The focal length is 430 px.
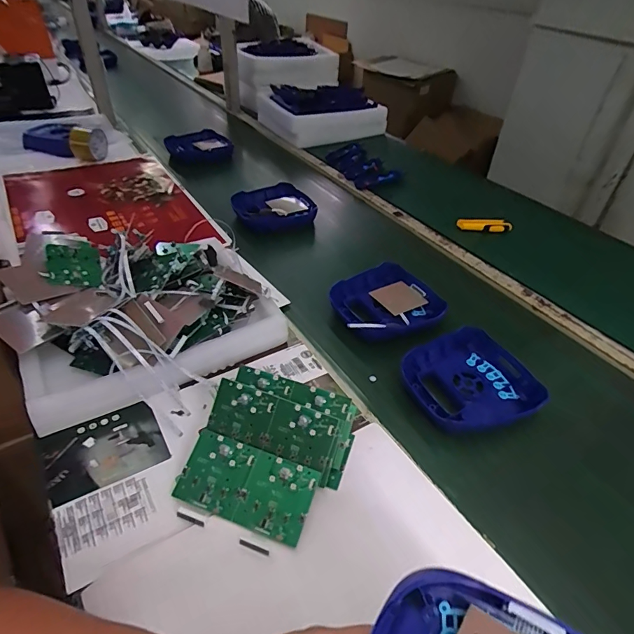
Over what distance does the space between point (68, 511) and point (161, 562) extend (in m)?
0.122

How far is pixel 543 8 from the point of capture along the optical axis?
1.729 m

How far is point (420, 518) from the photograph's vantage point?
1.552 feet

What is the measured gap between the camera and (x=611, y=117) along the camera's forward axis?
165.6cm

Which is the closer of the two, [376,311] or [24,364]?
[24,364]

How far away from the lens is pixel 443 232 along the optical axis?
0.973 meters

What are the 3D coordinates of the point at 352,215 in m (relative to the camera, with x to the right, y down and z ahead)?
(0.094, -0.270, 1.136)

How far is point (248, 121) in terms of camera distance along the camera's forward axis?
5.173 ft

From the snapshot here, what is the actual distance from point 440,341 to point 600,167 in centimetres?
158.8

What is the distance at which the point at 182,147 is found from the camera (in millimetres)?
1176

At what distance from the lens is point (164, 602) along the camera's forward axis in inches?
15.81

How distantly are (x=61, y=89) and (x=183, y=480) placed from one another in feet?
6.027

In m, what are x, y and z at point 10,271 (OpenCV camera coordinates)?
(-0.440, -0.065, 0.612)

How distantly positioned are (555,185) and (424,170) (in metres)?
1.119

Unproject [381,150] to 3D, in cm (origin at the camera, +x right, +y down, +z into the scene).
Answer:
(20.4, -52.5, 133.9)

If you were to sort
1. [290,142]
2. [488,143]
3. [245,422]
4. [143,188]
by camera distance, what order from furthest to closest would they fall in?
[488,143]
[290,142]
[143,188]
[245,422]

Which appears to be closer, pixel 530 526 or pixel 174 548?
pixel 174 548

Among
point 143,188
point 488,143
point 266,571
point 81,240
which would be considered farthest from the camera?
point 488,143

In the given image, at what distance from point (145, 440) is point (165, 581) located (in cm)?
17.1

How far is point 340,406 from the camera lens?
0.516 metres

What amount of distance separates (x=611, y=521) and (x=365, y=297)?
464mm

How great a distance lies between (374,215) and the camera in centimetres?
113.1
